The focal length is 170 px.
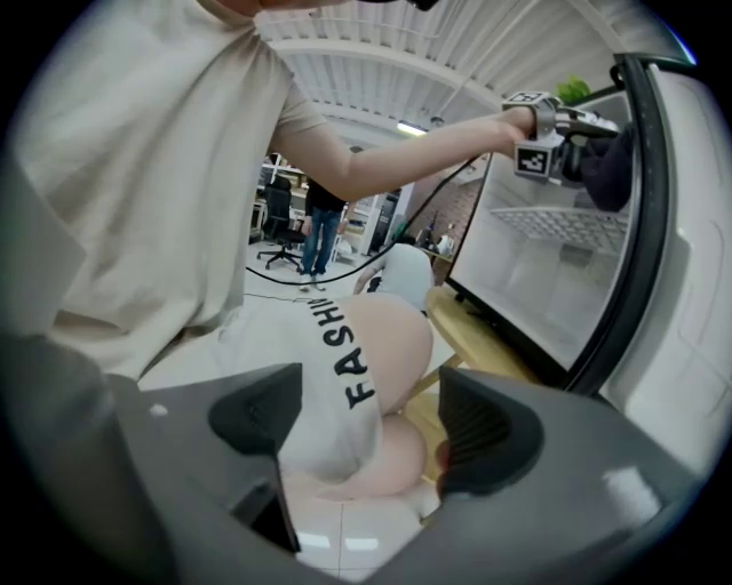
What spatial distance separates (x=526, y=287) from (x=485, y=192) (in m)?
0.29

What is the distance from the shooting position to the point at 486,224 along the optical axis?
41.1cm

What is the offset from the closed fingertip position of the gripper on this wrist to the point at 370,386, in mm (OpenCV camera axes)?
(8, 27, 18)

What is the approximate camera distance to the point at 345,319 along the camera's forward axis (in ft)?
0.50

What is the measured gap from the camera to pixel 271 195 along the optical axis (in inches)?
72.19

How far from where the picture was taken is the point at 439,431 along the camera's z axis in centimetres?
46.7

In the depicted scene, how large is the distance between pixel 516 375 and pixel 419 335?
16.7cm

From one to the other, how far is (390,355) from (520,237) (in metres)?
0.56

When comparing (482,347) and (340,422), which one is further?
(482,347)

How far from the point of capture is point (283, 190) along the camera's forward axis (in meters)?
1.96

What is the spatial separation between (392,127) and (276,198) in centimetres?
257.6

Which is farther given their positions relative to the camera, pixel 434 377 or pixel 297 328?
pixel 434 377

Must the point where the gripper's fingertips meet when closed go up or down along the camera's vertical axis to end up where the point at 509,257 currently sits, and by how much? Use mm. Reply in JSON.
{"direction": "up", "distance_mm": 140}

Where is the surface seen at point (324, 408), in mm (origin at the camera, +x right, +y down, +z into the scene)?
(-32, 90, 108)

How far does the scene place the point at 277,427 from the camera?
0.06 metres

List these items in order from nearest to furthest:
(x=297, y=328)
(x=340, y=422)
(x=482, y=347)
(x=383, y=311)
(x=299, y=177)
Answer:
1. (x=340, y=422)
2. (x=297, y=328)
3. (x=383, y=311)
4. (x=482, y=347)
5. (x=299, y=177)

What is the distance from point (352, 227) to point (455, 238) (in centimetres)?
205.3

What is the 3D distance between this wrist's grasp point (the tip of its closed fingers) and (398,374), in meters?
0.06

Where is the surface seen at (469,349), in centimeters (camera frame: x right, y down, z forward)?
(14.4, 9.0, 21.6)

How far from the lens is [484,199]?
389 mm

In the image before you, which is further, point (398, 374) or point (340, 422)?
point (398, 374)

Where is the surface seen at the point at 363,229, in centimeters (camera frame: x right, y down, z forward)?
(-9.6, -109.1, 319.2)

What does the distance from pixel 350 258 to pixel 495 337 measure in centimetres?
317.1

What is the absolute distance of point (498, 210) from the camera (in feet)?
1.21

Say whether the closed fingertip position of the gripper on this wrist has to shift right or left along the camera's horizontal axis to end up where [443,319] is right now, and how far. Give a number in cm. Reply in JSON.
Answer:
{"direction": "right", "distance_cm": 14.2}

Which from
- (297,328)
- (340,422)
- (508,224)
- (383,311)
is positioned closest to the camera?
(340,422)

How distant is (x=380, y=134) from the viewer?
2774 millimetres
